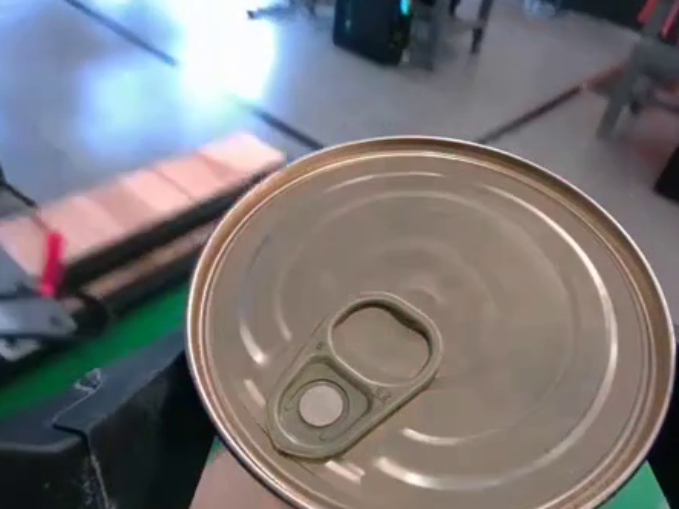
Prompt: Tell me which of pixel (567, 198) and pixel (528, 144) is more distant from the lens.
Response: Pixel (528, 144).

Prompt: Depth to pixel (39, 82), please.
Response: 2.60 m.

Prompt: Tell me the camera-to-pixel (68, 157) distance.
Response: 2.13 m.

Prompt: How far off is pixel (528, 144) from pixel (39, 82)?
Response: 2.52 m.

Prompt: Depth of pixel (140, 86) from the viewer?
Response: 2.66 m.

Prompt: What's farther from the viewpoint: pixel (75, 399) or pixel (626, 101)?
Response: Pixel (626, 101).

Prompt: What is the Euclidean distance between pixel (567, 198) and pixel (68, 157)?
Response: 2.37 m.

